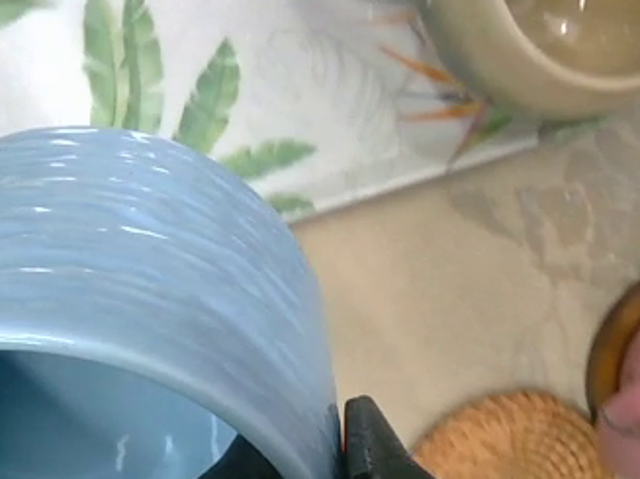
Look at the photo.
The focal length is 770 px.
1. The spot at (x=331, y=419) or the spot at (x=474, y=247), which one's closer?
The spot at (x=331, y=419).
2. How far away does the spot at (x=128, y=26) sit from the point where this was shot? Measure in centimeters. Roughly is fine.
30 centimetres.
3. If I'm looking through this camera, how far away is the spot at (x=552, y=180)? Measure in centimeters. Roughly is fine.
34 centimetres.
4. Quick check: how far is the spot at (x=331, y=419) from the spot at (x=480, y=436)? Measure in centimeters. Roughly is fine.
25 centimetres.
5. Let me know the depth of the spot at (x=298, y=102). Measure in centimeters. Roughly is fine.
31 centimetres.
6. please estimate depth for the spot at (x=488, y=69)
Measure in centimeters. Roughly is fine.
25 centimetres.
